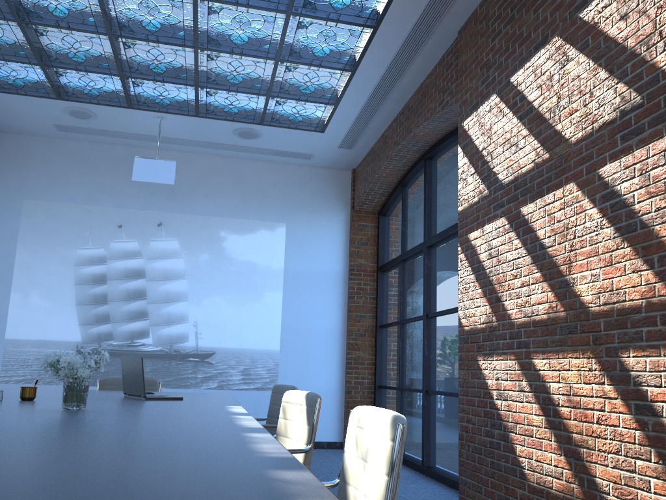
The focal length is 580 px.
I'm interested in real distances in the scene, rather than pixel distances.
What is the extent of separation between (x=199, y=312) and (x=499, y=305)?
4.83 m

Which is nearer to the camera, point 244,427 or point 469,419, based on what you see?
point 244,427

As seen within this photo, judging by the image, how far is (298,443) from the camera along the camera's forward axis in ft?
10.1

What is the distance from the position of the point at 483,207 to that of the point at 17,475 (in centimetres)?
374

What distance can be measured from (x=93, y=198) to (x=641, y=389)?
7038mm

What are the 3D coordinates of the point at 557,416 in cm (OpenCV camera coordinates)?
(127, 81, 325)

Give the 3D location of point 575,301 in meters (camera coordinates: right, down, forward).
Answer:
(1.33, 0.15, 3.16)

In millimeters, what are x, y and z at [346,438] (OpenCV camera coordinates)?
(48, 596, 2080)

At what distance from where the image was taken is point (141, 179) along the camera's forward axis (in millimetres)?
6602

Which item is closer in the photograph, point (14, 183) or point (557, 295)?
point (557, 295)

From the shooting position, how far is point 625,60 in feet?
9.55

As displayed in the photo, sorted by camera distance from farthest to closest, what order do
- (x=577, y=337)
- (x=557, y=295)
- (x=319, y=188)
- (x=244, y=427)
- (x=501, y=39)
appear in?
(x=319, y=188) → (x=501, y=39) → (x=557, y=295) → (x=577, y=337) → (x=244, y=427)

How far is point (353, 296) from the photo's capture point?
8.19 m

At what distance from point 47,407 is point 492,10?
407 centimetres

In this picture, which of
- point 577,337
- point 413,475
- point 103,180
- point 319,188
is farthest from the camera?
point 319,188

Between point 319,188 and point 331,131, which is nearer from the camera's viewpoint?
point 331,131

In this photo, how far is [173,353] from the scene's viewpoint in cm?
763

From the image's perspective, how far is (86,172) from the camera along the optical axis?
7.75 metres

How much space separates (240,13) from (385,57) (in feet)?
4.65

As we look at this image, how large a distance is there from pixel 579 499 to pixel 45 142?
753 centimetres

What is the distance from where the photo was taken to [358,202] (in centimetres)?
820

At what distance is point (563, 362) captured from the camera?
3231 millimetres

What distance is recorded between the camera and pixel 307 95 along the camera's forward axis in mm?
6326
